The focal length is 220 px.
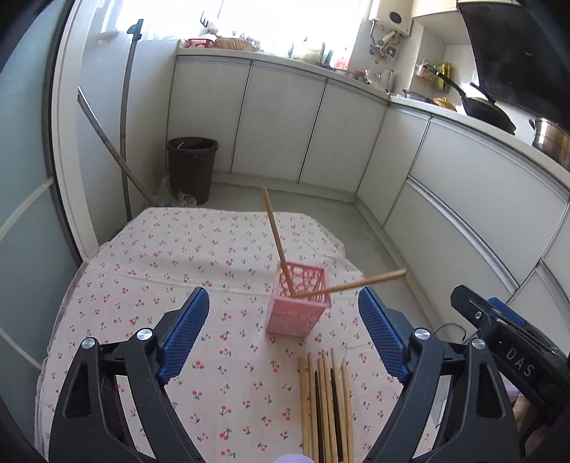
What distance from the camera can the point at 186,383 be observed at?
0.221m

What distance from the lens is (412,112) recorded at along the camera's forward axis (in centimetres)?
84.4

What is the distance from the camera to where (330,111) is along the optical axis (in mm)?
1049

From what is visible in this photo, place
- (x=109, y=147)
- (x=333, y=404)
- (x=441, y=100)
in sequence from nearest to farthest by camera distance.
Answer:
1. (x=333, y=404)
2. (x=109, y=147)
3. (x=441, y=100)

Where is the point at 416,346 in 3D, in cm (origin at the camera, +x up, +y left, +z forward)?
(-4.6, -5.3, 6.8)

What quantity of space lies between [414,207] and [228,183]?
3.307 feet

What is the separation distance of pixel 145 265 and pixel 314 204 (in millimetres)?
1067

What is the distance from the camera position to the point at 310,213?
1.216m

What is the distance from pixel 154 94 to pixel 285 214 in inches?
31.69

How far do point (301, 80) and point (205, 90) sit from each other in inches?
19.34

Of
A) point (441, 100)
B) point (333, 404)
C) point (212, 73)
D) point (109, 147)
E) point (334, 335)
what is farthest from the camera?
point (441, 100)

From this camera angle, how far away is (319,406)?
234mm

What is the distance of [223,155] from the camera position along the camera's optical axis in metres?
1.133

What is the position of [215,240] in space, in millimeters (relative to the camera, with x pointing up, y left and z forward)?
(-17, 149, 459)

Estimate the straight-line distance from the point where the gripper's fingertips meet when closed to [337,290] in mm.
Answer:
155

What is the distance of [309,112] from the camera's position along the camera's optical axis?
1.043m

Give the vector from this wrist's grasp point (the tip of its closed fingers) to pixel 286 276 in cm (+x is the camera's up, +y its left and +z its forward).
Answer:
(-2.8, -0.3, 18.0)

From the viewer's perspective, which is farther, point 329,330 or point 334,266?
point 334,266

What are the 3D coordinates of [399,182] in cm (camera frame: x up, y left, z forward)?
(24.9, -57.2, 97.7)

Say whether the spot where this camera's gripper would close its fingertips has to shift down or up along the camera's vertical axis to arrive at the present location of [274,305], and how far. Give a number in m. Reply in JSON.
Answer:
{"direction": "down", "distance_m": 0.060}

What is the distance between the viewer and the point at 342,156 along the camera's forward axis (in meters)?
1.225

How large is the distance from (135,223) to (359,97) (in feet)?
3.938

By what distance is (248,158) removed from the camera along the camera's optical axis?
116.7 centimetres

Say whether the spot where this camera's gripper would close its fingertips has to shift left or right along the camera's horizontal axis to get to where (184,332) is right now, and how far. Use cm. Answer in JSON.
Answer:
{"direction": "left", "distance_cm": 4.3}

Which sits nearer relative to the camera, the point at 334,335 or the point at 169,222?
the point at 334,335

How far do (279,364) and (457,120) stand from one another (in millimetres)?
967

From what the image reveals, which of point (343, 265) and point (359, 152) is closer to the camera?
point (343, 265)
